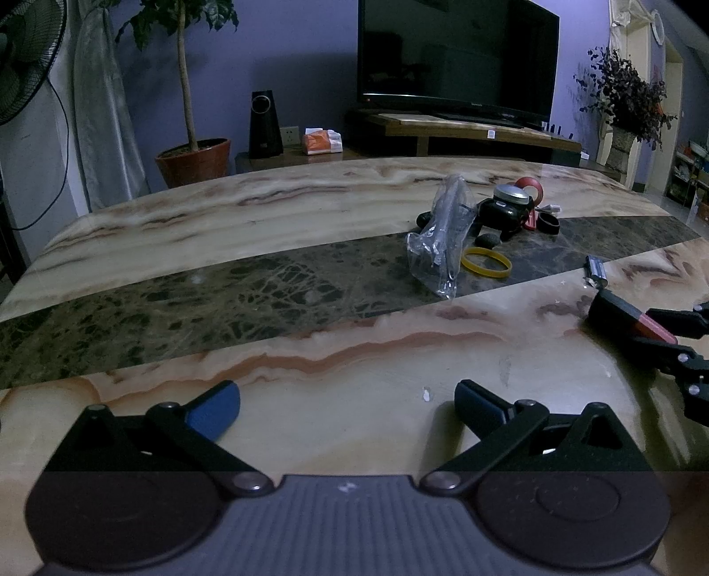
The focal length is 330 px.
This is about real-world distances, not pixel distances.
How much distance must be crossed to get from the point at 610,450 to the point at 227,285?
0.789 ft

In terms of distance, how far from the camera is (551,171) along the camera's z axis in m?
0.570

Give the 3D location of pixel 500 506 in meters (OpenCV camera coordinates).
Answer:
(0.027, 0.036, 0.046)

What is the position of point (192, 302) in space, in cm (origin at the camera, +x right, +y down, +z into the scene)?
(-11.3, -0.3, 21.7)

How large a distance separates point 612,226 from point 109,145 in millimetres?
1247

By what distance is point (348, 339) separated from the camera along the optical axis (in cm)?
18.9

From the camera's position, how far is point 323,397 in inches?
6.19

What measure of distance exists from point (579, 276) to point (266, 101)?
3.602 ft

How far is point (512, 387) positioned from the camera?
158mm

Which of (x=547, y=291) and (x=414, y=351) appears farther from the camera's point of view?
(x=547, y=291)

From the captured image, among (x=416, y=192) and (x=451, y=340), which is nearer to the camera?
(x=451, y=340)

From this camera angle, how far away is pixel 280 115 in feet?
3.890

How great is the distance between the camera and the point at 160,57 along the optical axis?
0.864 m

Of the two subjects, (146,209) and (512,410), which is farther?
(146,209)

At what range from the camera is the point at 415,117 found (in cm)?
105.5

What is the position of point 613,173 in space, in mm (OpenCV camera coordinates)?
(1731, -874, 1495)

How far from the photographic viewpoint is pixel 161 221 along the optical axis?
1.112 ft

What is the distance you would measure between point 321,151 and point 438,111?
0.541m

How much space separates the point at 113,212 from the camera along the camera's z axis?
0.390 meters

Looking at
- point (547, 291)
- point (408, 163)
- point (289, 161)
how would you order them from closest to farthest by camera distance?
point (547, 291) < point (408, 163) < point (289, 161)

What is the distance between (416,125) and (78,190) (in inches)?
44.72

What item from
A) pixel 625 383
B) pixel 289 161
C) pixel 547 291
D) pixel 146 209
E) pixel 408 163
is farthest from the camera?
pixel 289 161

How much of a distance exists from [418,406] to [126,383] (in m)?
0.164
